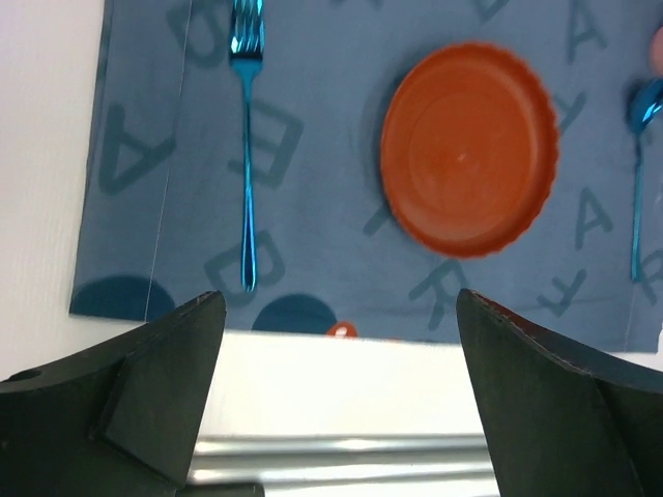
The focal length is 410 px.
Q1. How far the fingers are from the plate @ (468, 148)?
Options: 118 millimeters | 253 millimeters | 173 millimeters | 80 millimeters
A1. 253 millimeters

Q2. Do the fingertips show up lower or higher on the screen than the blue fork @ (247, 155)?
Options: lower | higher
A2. lower

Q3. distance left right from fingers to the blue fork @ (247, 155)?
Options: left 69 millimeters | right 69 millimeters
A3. left 69 millimeters

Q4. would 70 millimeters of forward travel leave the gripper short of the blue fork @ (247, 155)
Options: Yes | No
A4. Yes

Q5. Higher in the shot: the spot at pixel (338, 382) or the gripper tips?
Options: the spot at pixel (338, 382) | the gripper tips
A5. the gripper tips

